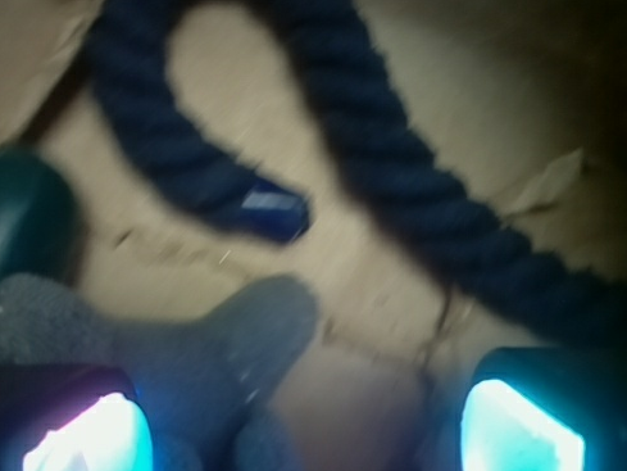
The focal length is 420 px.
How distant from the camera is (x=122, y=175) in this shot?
88 mm

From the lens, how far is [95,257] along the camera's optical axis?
0.278 feet

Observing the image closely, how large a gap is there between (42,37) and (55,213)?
3.9cm

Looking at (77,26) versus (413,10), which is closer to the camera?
(77,26)

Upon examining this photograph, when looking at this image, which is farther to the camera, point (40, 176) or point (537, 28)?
point (537, 28)

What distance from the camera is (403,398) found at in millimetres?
97

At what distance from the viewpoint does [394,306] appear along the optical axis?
99 mm

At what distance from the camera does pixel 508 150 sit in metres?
0.106

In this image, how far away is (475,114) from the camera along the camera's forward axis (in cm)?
10.5

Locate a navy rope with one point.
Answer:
(378, 175)

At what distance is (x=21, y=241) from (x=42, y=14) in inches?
1.94

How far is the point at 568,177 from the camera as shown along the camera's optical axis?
0.098m

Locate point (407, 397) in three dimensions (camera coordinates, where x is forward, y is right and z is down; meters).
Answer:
(0.097, 0.022, 0.037)

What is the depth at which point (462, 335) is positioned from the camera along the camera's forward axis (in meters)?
0.099

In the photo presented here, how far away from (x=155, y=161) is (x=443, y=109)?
68mm

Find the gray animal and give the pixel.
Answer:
(187, 353)

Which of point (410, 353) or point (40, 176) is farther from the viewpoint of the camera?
point (410, 353)

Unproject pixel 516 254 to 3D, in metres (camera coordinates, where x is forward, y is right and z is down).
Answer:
(0.090, 0.042, 0.004)

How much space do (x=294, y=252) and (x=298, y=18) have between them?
50 mm
